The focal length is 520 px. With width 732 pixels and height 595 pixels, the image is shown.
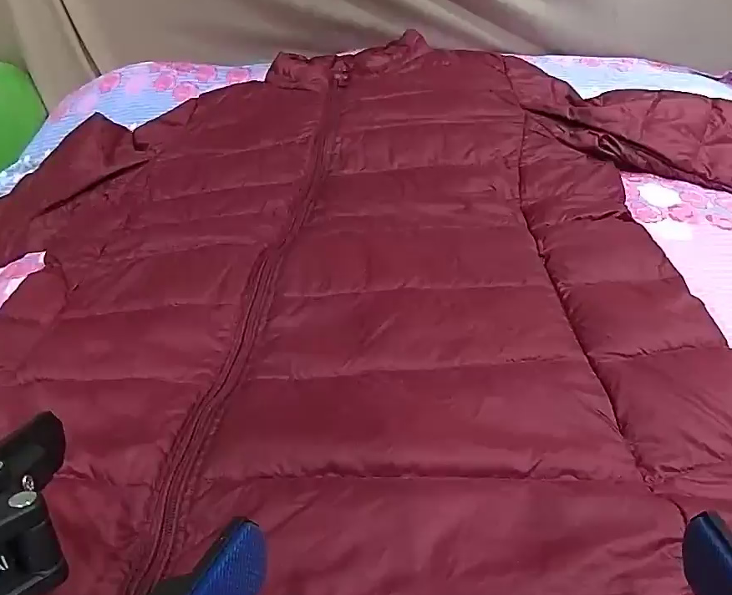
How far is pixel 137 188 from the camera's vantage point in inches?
18.67

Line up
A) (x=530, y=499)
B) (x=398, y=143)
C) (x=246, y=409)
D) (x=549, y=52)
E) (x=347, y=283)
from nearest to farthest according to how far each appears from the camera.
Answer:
1. (x=530, y=499)
2. (x=246, y=409)
3. (x=347, y=283)
4. (x=398, y=143)
5. (x=549, y=52)

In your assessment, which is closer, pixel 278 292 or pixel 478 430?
pixel 478 430

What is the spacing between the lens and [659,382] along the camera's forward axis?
0.199 meters

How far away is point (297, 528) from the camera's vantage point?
0.154m

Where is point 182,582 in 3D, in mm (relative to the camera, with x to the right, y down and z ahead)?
(-37, 50, 82)

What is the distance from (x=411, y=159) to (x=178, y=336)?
0.821ft

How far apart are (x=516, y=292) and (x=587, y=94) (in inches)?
14.42

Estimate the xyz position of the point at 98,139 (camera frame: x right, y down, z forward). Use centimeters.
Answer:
(-31.2, -18.7, 52.0)

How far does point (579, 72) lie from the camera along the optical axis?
556 mm

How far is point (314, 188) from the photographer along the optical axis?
41.8 centimetres

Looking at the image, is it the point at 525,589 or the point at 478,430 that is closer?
the point at 525,589

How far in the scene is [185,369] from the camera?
0.249 meters

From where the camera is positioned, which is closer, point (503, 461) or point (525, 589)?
point (525, 589)

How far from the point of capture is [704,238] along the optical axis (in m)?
0.330

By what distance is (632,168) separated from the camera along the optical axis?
405mm

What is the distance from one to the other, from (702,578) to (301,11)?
27.19 inches

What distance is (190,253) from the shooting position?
0.347 m

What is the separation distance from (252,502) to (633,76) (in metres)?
0.630

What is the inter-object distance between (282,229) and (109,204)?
221 millimetres

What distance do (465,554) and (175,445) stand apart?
128 mm

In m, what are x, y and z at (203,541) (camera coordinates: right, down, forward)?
(-0.061, 0.081, 0.162)

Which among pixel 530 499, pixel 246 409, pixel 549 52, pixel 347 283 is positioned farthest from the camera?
pixel 549 52
